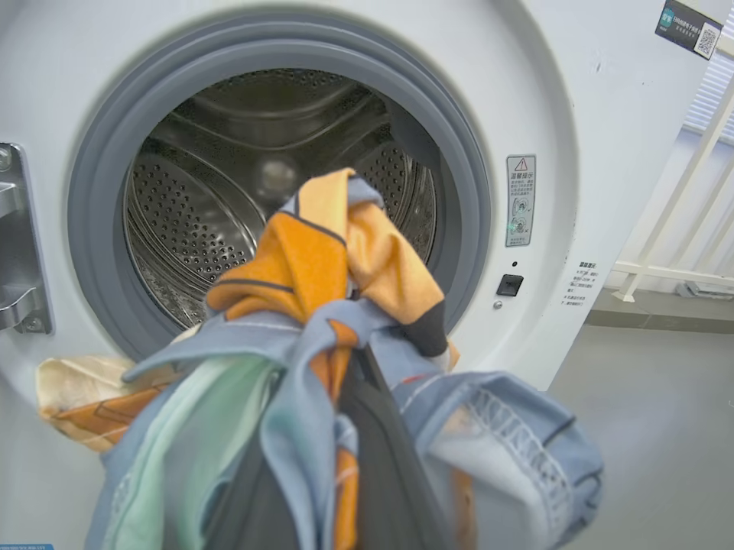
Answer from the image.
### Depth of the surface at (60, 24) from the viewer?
Approx. 189 mm.

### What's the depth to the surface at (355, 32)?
Approx. 232 mm.

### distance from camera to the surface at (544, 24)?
Approx. 245 mm.

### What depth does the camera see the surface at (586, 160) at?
Approx. 301 mm.

